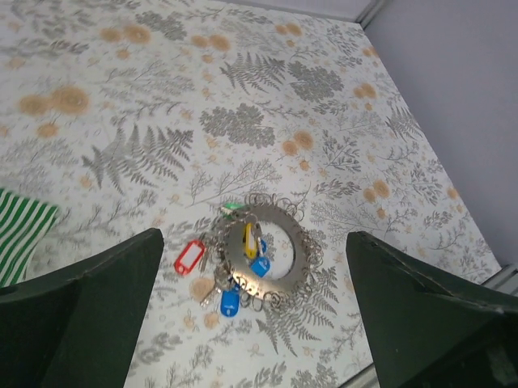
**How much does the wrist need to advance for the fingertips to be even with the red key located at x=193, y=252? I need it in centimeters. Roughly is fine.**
12 centimeters.

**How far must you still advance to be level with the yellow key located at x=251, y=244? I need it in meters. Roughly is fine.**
0.14 meters.

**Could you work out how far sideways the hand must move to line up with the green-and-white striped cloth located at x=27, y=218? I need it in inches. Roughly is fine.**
Left: 9 inches.

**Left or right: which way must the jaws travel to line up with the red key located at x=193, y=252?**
Left.

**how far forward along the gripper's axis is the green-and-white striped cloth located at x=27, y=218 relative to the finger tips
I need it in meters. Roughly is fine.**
0.10 meters.

